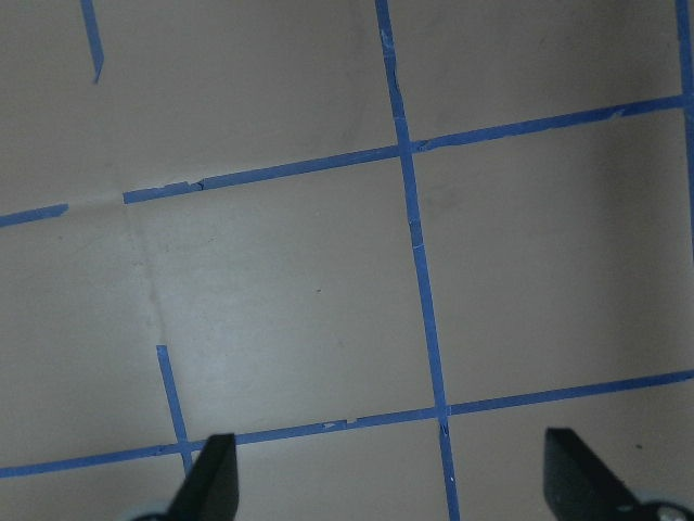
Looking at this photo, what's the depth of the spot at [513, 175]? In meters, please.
The camera is 0.433 m from the spot at [513, 175].

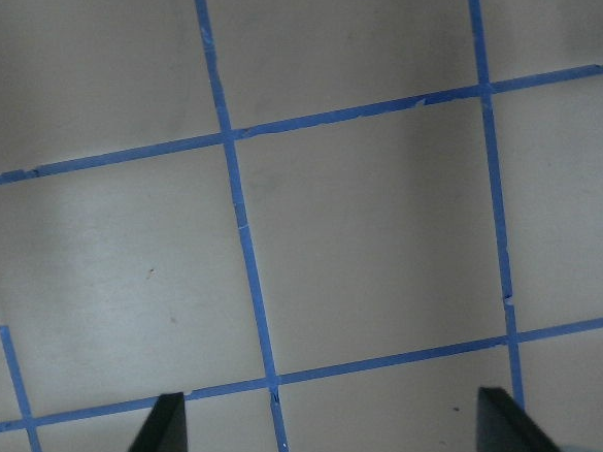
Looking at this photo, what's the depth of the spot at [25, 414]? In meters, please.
The camera is 0.472 m from the spot at [25, 414].

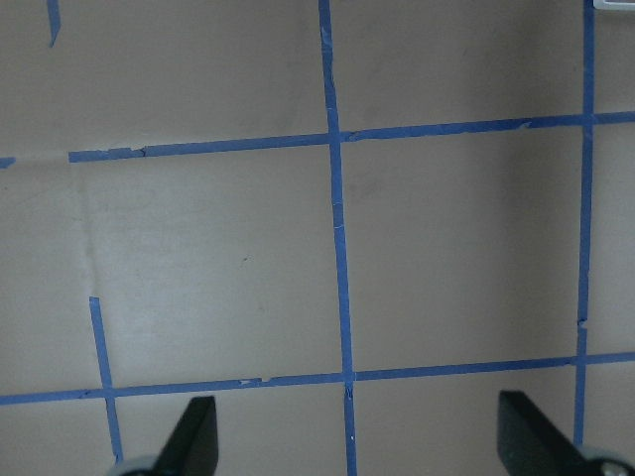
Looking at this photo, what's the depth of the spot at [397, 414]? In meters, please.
The camera is 0.483 m from the spot at [397, 414].

